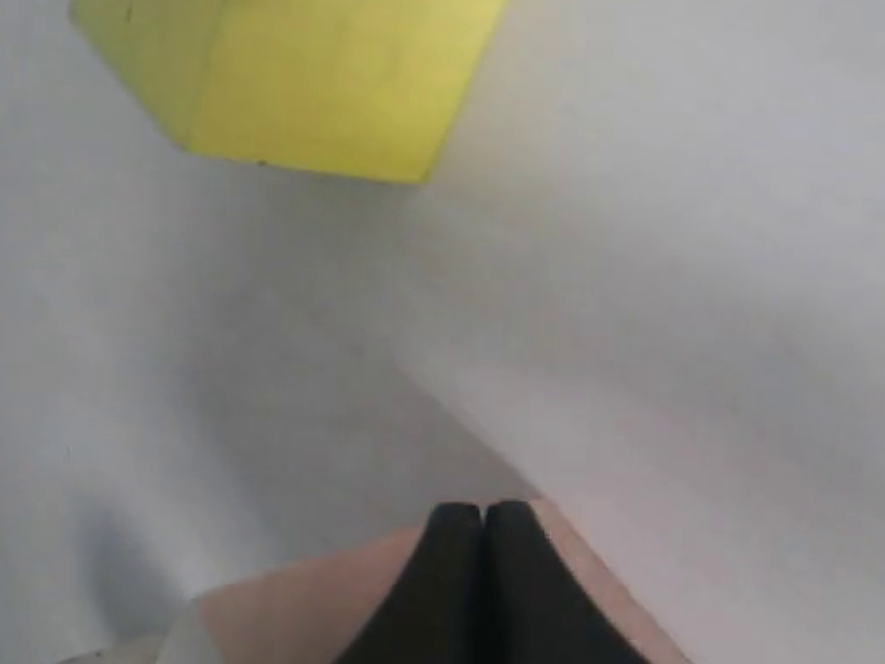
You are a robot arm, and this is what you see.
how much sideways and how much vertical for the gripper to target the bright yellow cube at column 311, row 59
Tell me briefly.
3.1 centimeters left and 6.5 centimeters up, roughly.

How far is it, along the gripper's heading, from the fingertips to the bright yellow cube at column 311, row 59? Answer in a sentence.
The bright yellow cube at column 311, row 59 is 7.1 centimeters ahead.

